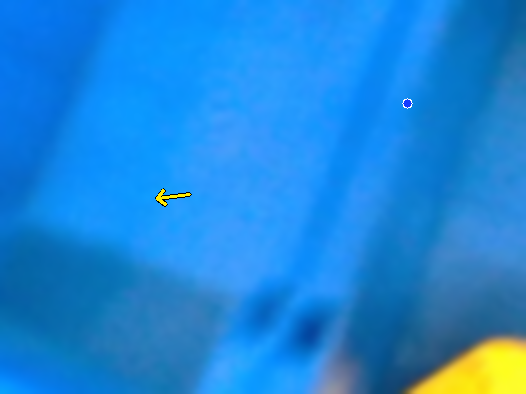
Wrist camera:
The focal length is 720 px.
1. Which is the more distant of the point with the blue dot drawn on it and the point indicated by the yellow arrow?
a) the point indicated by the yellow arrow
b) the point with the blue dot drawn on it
a
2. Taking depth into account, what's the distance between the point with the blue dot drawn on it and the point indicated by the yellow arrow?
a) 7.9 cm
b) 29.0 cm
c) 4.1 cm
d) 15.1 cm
d
